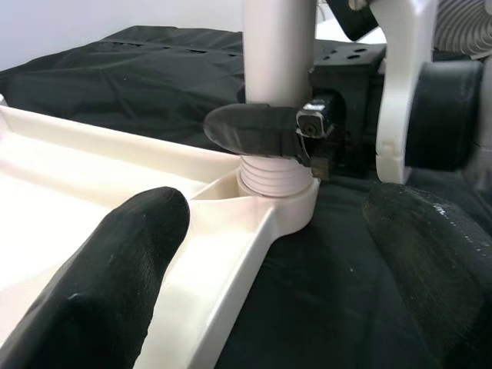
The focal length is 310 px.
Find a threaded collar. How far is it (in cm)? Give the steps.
Position in the image: (273, 178)
Opposite edges: (237, 175), (313, 179)
Size in the image = sqrt((313 - 237)^2 + (179 - 175)^2) = 76 px
Actual size ≈ 4.6 cm
Depth = focal length * actual size / size in the image = 310 * 4.6 / 76 = 18.8 cm
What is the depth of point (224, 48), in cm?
45.7
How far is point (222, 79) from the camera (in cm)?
36.7
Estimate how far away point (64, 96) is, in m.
0.334
